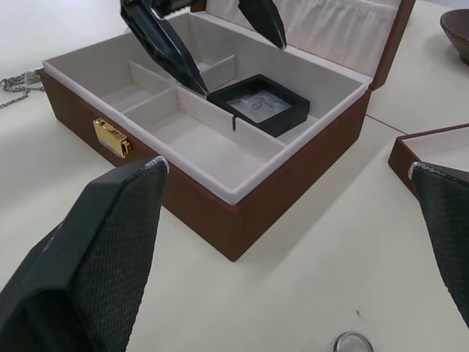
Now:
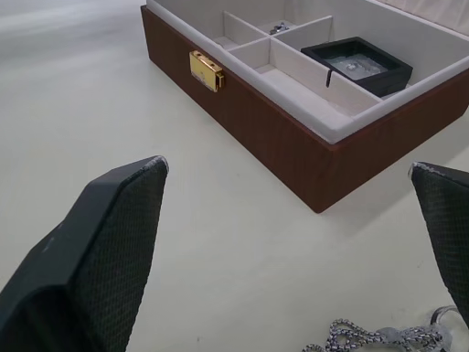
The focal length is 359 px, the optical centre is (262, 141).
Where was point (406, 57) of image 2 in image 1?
[303, 91]
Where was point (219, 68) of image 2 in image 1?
[124, 135]
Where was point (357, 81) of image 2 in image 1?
[261, 124]
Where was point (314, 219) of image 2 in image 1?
[229, 269]
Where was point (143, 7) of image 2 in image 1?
[40, 71]
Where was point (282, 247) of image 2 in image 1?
[203, 302]
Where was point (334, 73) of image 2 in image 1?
[238, 119]
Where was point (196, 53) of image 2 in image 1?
[99, 121]
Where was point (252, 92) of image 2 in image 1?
hidden
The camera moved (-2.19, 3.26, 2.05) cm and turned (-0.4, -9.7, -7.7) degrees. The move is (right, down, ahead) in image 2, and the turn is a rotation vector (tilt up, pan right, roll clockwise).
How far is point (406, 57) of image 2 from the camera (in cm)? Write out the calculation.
Match in image 1: (303, 91)
Lens distortion: small
Corrected for the turn = (303, 91) rotated by (0.4, 9.7, 7.7) degrees = (373, 97)
Shift in y = 97 - 57 = 40 px
Pixels from centre = 97 - 141 = -44 px
Depth = (focal length * move down - pixels from centre * move ahead) / shift = (359 * 3.26 - (-44) * 2.05) / 40 = (1170.34 - (-90.2)) / 40 = 1260.54 / 40 = 31.5 cm
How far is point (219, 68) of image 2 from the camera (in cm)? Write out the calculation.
Match in image 1: (124, 135)
Lens distortion: small
Corrected for the turn = (124, 135) rotated by (0.4, 9.7, 7.7) degrees = (192, 119)
Shift in y = 119 - 68 = 51 px
Pixels from centre = 119 - 141 = -22 px
Depth = (focal length * move down - pixels from centre * move ahead) / shift = (359 * 3.26 - (-22) * 2.05) / 51 = (1170.34 - (-45.1)) / 51 = 1215.44 / 51 = 23.8 cm
